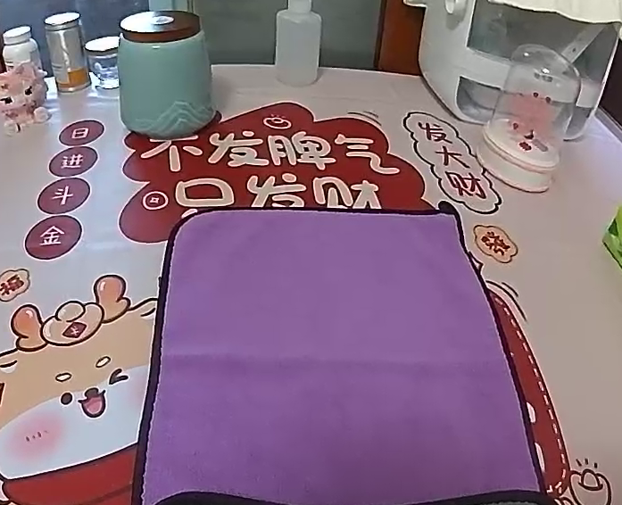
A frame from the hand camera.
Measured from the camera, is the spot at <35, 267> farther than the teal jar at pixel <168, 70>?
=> No
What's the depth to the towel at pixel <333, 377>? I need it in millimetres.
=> 395 mm
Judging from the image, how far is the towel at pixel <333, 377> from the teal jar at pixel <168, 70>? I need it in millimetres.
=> 377 mm
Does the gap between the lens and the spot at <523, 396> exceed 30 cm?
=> Yes
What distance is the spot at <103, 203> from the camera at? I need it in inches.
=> 20.7 in
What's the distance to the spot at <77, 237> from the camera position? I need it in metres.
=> 0.483 m
